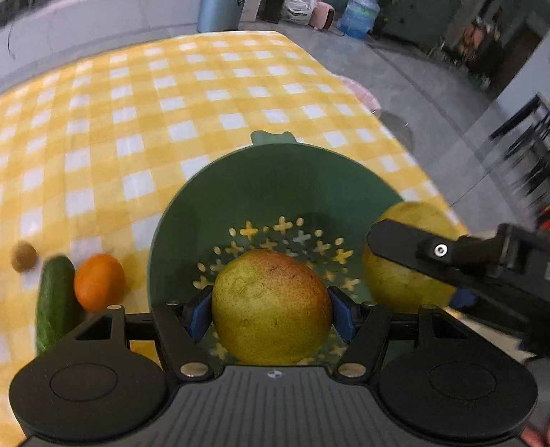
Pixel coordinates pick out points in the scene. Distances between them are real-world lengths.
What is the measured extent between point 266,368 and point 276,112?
0.321 metres

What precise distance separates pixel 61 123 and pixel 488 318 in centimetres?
44.7

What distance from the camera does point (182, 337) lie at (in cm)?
7.5

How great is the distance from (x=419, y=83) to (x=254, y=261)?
2298mm

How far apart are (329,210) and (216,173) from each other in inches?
4.17

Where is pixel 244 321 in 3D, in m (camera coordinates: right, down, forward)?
(-0.013, 0.041, 0.108)

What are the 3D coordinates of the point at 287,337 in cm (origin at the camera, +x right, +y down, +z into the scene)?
(0.5, 4.9, 10.7)

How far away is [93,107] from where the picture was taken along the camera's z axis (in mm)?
258

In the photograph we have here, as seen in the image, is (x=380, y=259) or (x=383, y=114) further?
(x=383, y=114)

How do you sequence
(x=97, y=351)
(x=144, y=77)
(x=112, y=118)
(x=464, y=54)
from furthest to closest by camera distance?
1. (x=464, y=54)
2. (x=144, y=77)
3. (x=112, y=118)
4. (x=97, y=351)

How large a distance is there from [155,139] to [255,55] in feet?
0.849

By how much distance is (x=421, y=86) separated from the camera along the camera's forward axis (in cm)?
170.9

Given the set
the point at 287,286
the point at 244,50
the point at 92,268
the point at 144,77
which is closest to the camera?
the point at 287,286

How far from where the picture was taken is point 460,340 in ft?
0.204

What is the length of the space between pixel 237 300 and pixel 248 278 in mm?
11

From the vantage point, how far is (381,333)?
0.251ft

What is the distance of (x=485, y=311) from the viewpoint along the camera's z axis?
0.124 m

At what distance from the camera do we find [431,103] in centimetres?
159.8

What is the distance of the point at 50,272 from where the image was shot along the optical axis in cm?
14.1

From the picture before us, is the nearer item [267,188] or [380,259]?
[380,259]

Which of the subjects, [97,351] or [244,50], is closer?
[97,351]

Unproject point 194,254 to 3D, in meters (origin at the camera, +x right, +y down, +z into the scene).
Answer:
(-0.053, 0.020, 0.170)

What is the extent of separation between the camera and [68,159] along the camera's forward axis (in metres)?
0.216
